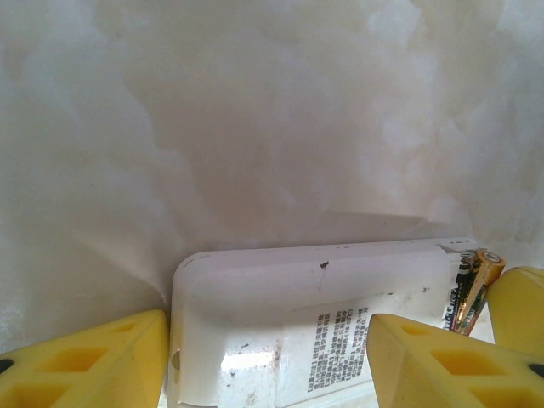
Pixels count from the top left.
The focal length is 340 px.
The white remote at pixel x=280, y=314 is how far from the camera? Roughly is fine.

9 cm

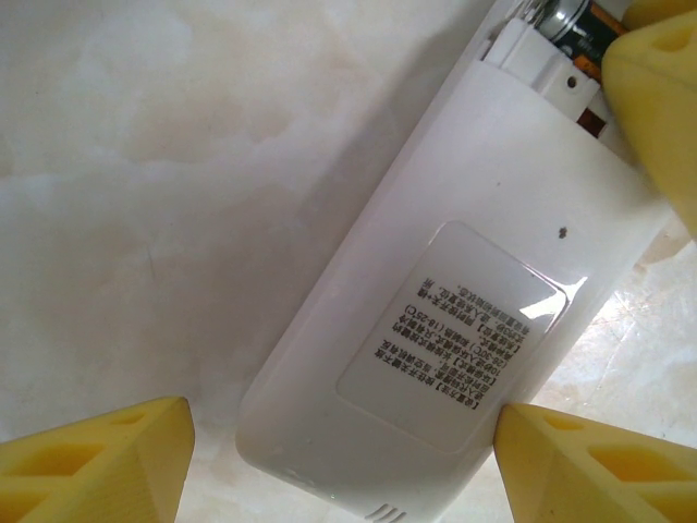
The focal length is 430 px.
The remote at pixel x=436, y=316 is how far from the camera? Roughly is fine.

8 cm

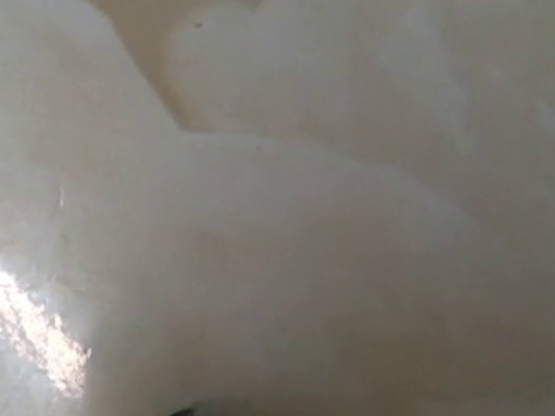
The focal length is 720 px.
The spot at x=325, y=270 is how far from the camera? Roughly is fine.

8 cm

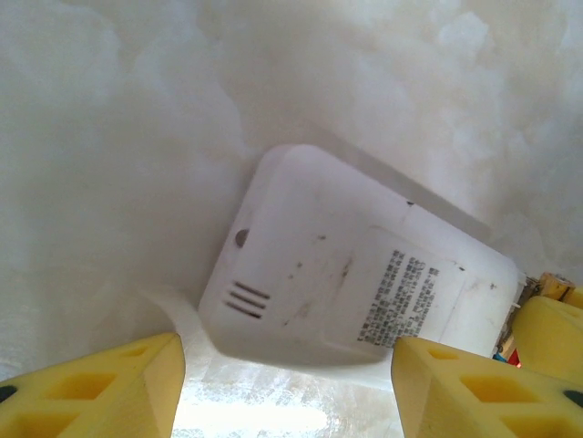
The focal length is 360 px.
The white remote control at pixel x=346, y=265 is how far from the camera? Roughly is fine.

9 cm

